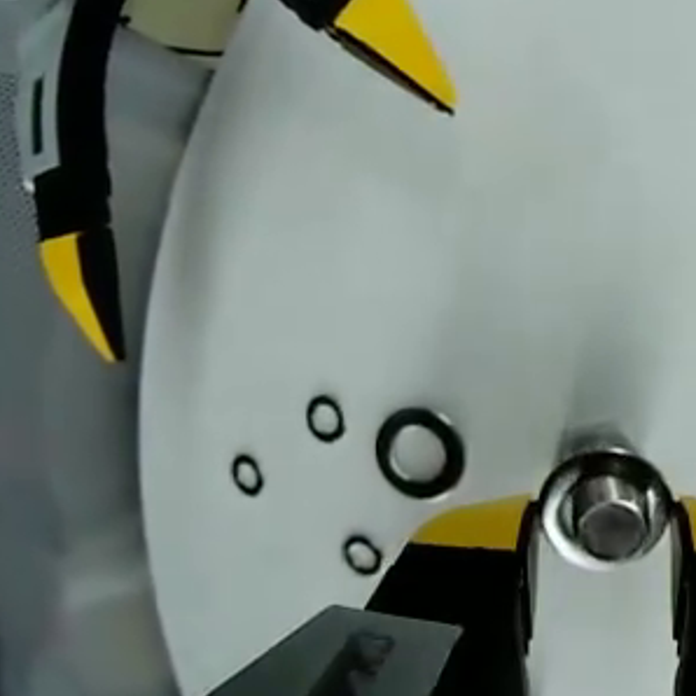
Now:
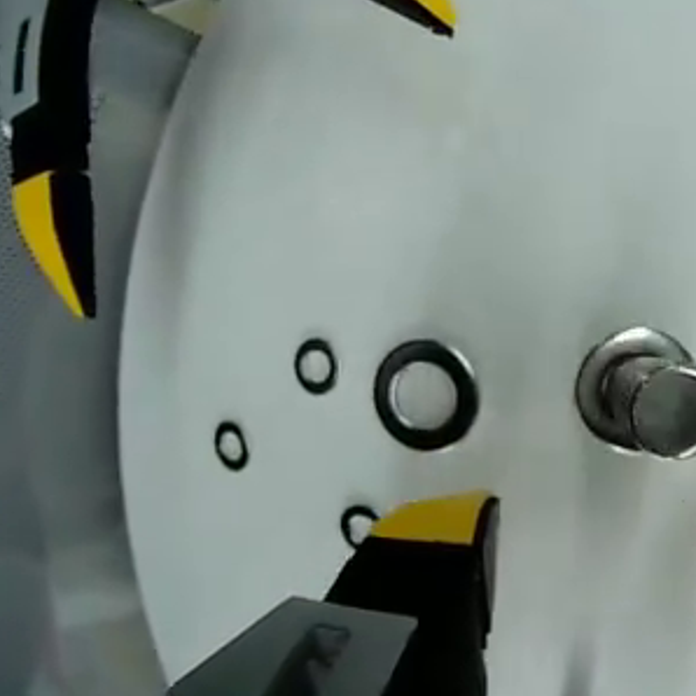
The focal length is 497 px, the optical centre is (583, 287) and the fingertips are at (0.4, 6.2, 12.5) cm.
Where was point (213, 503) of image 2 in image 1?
[230, 523]
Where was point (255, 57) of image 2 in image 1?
[265, 112]
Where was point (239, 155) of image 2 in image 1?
[252, 211]
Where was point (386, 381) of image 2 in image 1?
[386, 439]
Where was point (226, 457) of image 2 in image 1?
[242, 484]
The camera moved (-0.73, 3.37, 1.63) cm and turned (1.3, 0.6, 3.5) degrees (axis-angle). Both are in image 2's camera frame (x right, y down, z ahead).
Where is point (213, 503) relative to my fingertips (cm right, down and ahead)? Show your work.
Same point in image 1: (230, 523)
Lens distortion: too large to triangulate
Depth ~ 14.5 cm
Right of the camera ~ -15.0 cm
Down from the camera ~ 8.7 cm
Offset = (right, down, depth) - fingertips = (-15.0, 8.7, 14.5) - (0.4, 6.2, 12.5) = (-15.4, 2.5, 2.0) cm
If I closed now, would that point be between the fingertips? no
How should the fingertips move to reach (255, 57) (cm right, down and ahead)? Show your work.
Same point in image 1: (265, 112)
Lens distortion: too large to triangulate
Depth ~ 17.1 cm
Right of the camera ~ -14.8 cm
Down from the camera ~ -10.4 cm
Offset = (right, down, depth) - fingertips = (-14.8, -10.4, 17.1) - (0.4, 6.2, 12.5) = (-15.2, -16.6, 4.6) cm
If I closed now, would that point be between the fingertips? no
